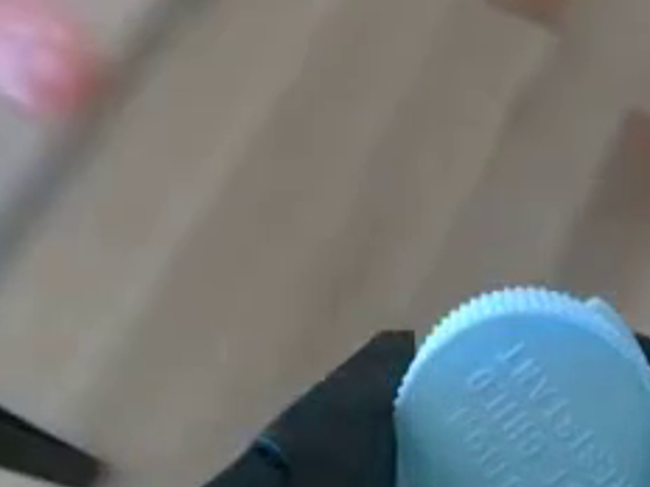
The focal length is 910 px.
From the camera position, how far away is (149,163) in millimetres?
384

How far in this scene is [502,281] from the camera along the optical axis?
0.350 meters

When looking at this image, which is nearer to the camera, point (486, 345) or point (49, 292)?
point (486, 345)

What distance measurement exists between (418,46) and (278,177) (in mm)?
84

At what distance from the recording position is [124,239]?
0.374 metres

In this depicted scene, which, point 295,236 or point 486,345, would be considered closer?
point 486,345

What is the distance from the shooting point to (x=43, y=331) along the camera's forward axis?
364 mm

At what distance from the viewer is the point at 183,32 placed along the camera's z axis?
403mm

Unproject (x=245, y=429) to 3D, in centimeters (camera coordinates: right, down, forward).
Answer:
(-2.8, 6.8, 34.3)

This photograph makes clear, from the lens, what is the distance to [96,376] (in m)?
0.356

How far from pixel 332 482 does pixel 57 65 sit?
17.1 cm

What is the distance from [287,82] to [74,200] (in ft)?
0.325

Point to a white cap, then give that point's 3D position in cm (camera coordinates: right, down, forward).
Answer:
(528,443), at (1.9, 1.8, 8.2)

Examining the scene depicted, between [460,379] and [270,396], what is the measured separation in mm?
268

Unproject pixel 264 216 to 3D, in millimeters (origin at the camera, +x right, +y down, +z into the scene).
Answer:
(-23, -11, 370)

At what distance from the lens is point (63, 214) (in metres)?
0.380

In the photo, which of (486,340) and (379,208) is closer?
(486,340)

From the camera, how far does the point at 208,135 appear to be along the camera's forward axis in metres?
0.385
